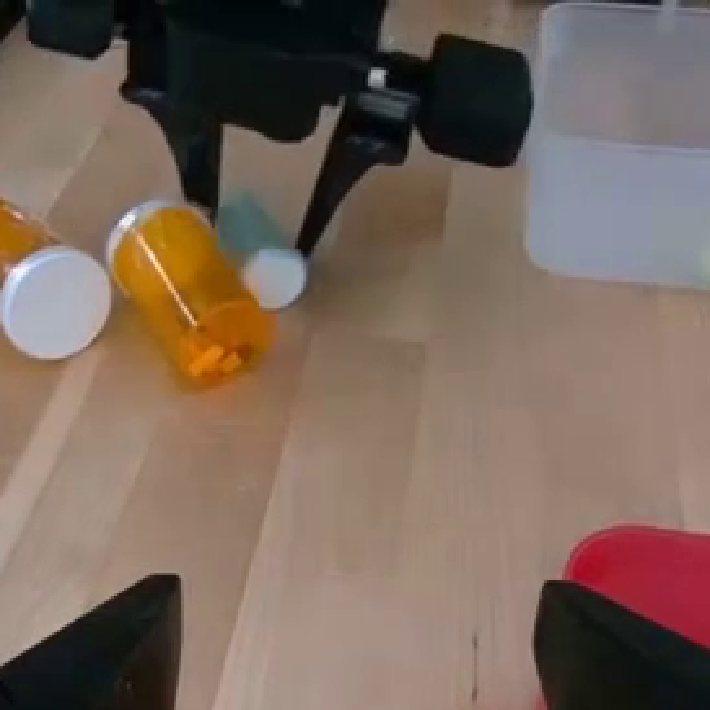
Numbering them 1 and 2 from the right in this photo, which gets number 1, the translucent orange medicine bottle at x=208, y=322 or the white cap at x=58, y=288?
the translucent orange medicine bottle
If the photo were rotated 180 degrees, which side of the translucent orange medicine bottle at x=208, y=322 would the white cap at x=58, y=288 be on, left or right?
right
